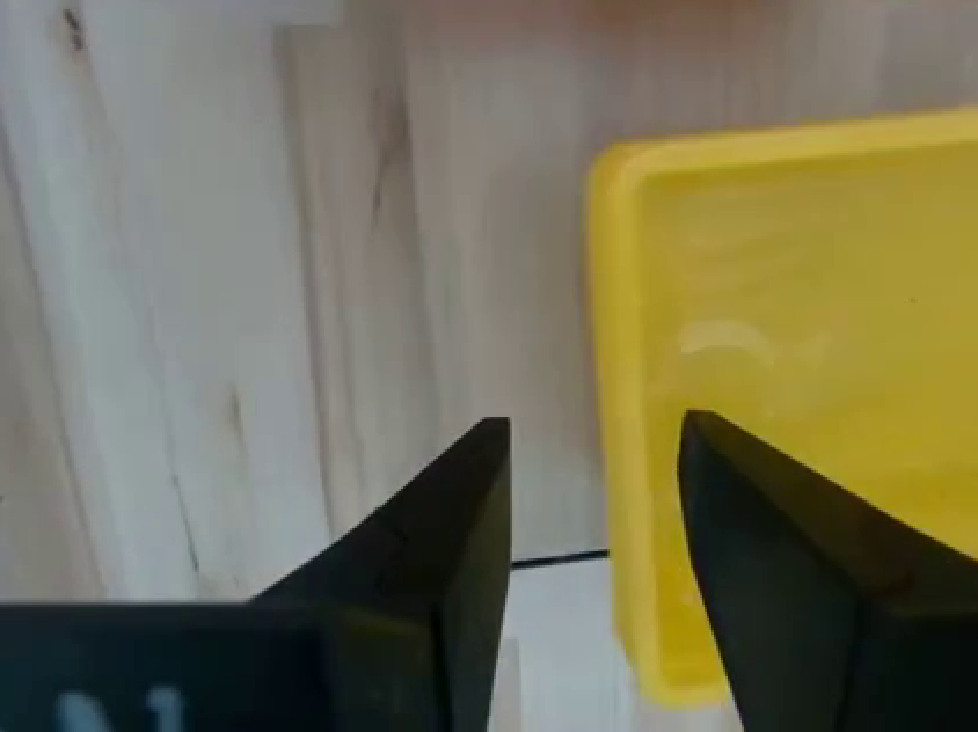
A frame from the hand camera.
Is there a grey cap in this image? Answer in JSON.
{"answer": false}
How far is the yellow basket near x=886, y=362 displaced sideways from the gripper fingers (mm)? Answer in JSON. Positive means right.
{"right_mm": 105}
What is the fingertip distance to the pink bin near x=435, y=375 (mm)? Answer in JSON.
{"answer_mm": null}
